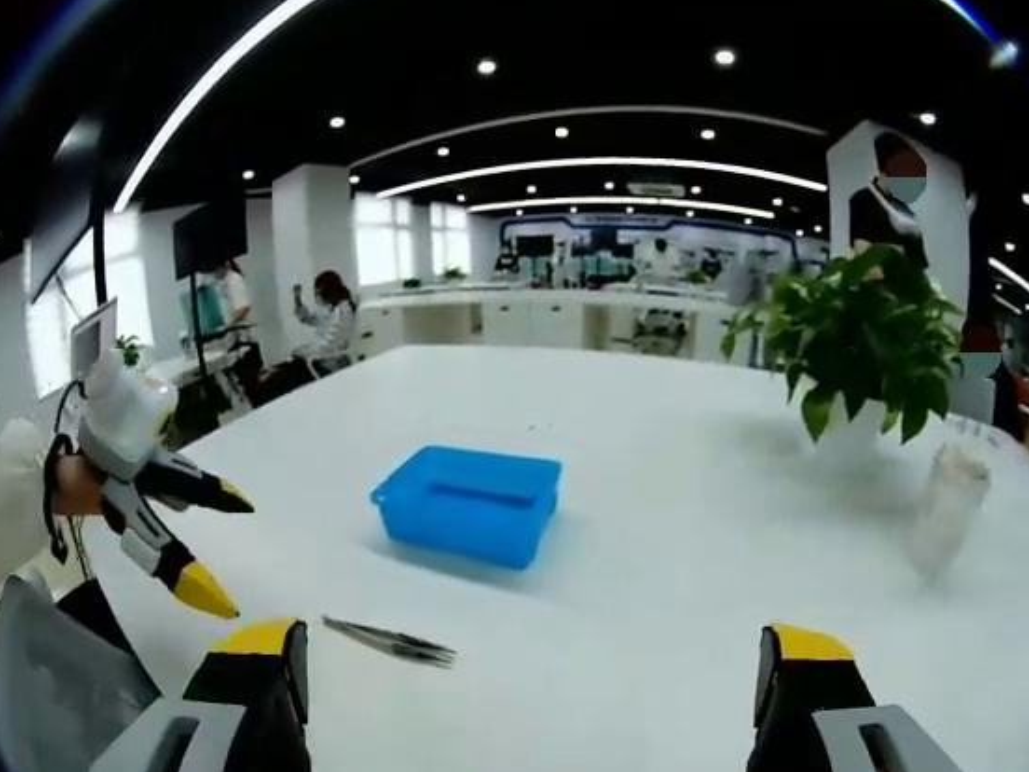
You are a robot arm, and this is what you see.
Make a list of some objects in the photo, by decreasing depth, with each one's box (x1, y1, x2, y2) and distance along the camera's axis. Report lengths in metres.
1. black monitor: [516, 235, 554, 257]; 5.119 m
2. black monitor: [591, 227, 617, 254]; 5.072 m
3. blue plastic tray: [371, 446, 561, 569]; 0.419 m
4. metal tweezers: [322, 615, 457, 668]; 0.258 m

